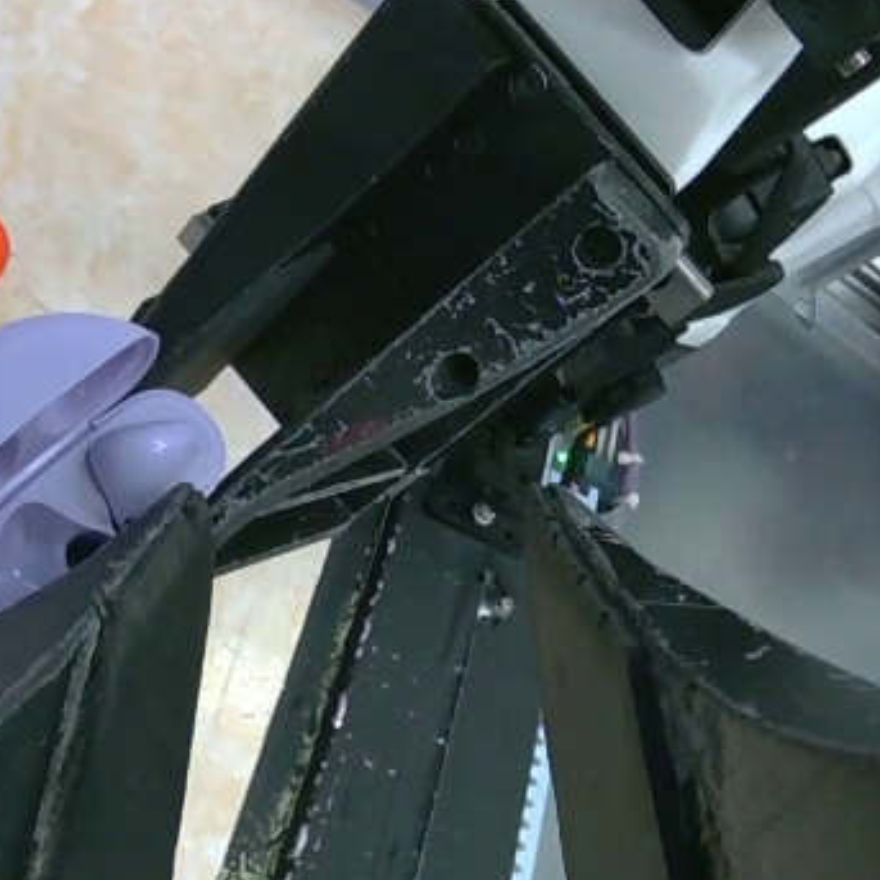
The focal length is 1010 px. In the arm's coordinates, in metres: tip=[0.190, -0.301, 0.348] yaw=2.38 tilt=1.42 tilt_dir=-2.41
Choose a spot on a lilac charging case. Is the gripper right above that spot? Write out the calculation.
Lilac charging case: pixel (29, 455)
Spot straight below the gripper: (22, 797)
Error right in the image ~ -0.048 m
Error up in the image ~ 0.005 m
Image right, in the arm's axes = (cos(yaw), sin(yaw)) = (cos(2.38), sin(2.38)) = (-0.724, 0.690)
Image up, in the arm's axes = (-sin(yaw), cos(yaw)) = (-0.690, -0.724)
Move = error right * image right + error up * image up = -0.048 * (-0.724, 0.690) + 0.005 * (-0.690, -0.724) = (0.031, -0.037) m
New position = tip + move = (0.190, -0.301) + (0.031, -0.037) = (0.221, -0.338) m
Length of the move = sqrt(0.031**2 + (-0.037)**2) = 0.048 m
Lined up (within 0.02 m)? 0.048 >= 0.02, so no
